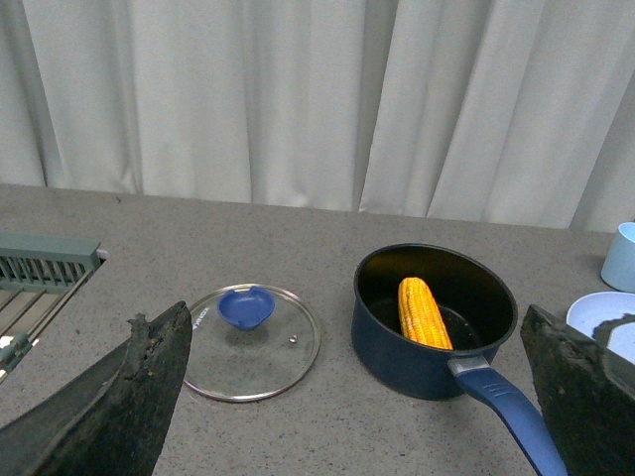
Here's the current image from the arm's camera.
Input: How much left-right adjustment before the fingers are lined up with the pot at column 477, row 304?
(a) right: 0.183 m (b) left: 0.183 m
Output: (a)
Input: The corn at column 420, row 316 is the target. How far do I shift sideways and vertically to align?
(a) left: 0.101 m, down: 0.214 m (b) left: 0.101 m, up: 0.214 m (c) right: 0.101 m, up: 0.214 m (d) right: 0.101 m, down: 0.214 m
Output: (d)
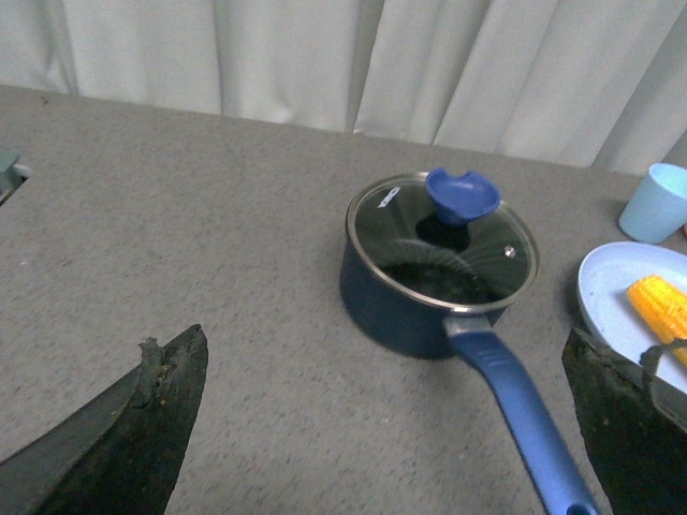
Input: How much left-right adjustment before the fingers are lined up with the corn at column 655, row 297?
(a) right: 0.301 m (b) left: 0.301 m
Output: (a)
